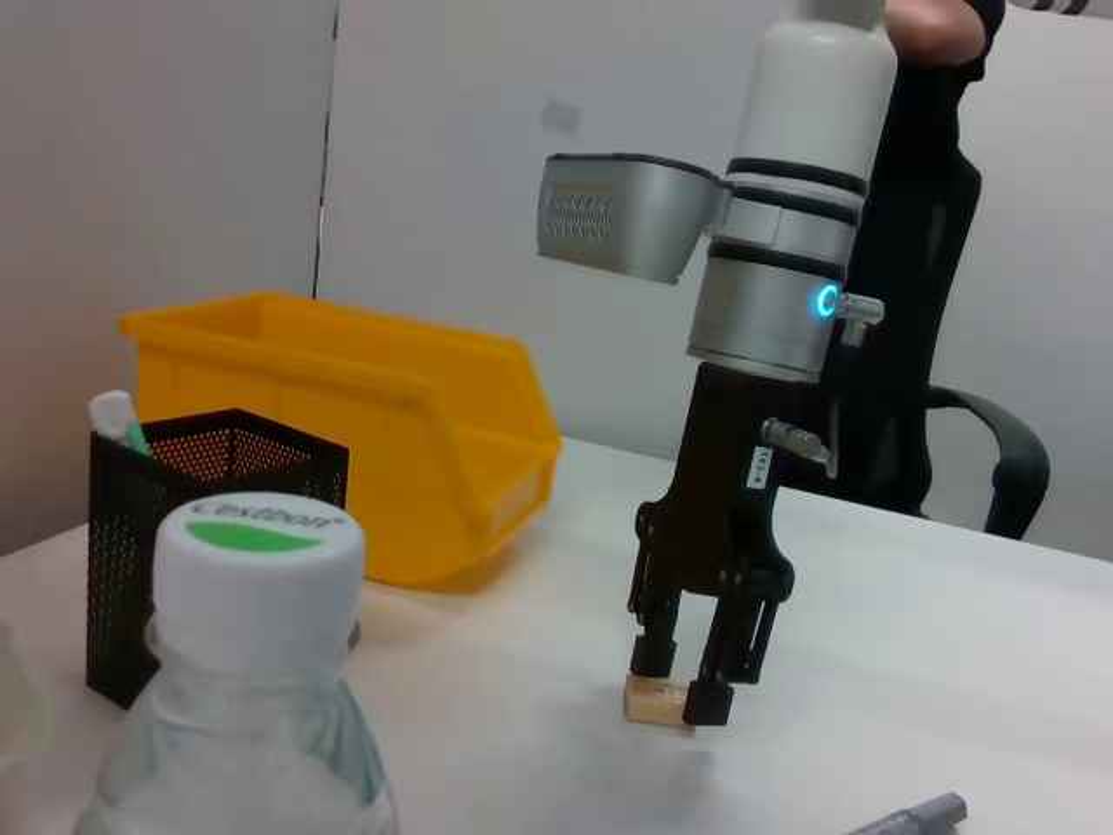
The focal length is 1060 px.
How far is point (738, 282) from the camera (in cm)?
38.2
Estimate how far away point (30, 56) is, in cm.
56.2
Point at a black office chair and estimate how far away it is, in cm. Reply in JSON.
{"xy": [1021, 456], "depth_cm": 135.0}
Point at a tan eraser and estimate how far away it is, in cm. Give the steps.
Position in the image: (658, 701)
Edge pixels: (653, 725), (659, 678)
Span in the image = √((659 − 653)² + (725 − 678)²) = 47 px
Physical span ≈ 2.0 cm
Depth = focal length × physical span / span in the image = 1060 × 2.0 / 47 = 45.1 cm
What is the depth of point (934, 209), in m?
1.667
